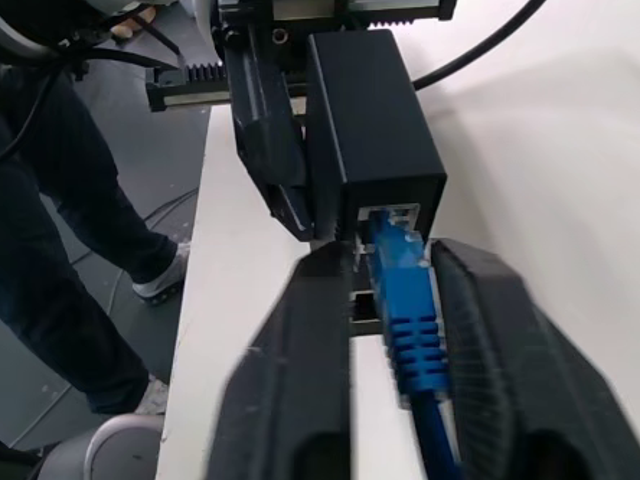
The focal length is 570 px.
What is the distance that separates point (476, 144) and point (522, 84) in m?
0.043

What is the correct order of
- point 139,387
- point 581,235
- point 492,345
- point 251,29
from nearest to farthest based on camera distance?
point 492,345 → point 251,29 → point 581,235 → point 139,387

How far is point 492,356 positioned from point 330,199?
2.29 inches

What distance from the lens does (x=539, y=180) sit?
225 mm

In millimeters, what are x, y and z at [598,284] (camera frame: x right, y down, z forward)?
(94, 15, 189)

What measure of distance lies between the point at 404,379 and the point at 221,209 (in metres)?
0.204

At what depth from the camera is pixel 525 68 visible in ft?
0.880

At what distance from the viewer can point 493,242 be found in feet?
0.704

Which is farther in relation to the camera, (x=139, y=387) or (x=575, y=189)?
(x=139, y=387)

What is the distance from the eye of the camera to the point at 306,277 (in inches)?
3.09

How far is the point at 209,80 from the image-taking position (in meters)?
0.189

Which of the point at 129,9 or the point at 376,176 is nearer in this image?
the point at 376,176

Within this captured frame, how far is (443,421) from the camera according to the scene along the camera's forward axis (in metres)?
0.082

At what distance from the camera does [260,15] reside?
0.160 m

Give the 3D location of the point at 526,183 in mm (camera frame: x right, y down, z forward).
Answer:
(83, -23, 226)

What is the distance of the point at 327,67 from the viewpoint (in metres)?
0.122

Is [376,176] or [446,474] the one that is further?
[376,176]

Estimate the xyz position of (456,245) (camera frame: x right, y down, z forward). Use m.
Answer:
(0.023, 0.001, 0.096)

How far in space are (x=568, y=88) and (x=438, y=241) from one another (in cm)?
19.0

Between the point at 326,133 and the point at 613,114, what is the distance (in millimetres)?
171

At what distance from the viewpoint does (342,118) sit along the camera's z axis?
0.376 ft

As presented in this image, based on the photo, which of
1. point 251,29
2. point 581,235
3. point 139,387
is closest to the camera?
point 251,29
